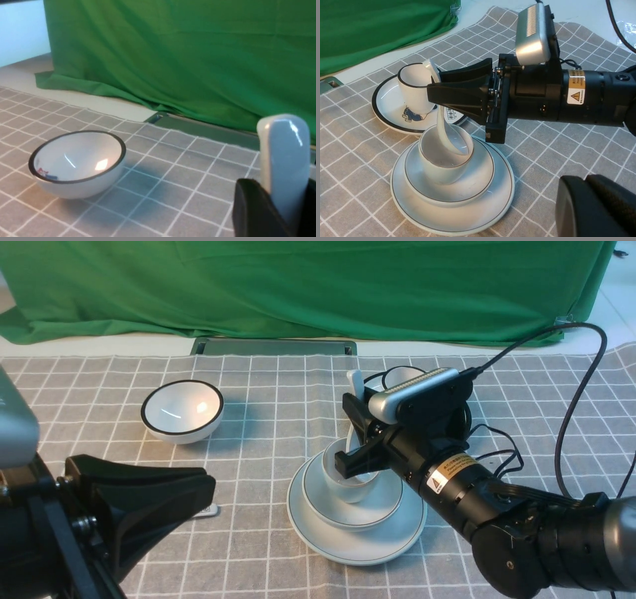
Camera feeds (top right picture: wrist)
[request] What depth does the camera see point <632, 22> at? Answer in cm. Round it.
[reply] 99 centimetres.
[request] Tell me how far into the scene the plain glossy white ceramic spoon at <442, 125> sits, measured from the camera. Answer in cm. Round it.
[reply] 38 centimetres.
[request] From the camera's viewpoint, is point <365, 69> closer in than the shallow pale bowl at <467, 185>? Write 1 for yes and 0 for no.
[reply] 0
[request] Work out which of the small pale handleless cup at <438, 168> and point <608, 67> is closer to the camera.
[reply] The small pale handleless cup at <438, 168>.
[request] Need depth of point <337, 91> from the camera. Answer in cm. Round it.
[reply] 58 centimetres.
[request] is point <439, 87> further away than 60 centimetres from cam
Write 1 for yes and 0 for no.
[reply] 0
